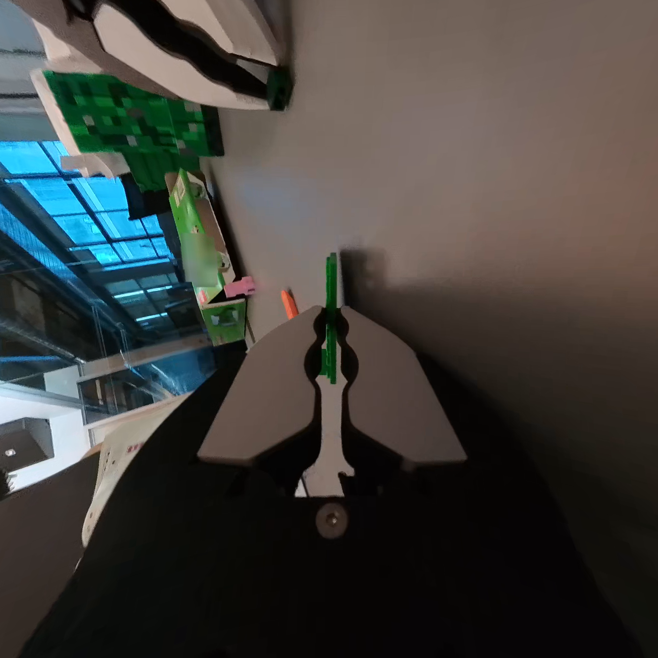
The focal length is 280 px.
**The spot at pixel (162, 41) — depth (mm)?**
135mm

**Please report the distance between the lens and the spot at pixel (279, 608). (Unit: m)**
0.040m

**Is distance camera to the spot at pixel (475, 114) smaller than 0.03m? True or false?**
false

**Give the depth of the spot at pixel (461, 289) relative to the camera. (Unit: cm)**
8.0cm

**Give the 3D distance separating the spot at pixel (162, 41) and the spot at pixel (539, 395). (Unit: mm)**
217mm

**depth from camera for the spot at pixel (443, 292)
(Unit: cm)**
8.6cm

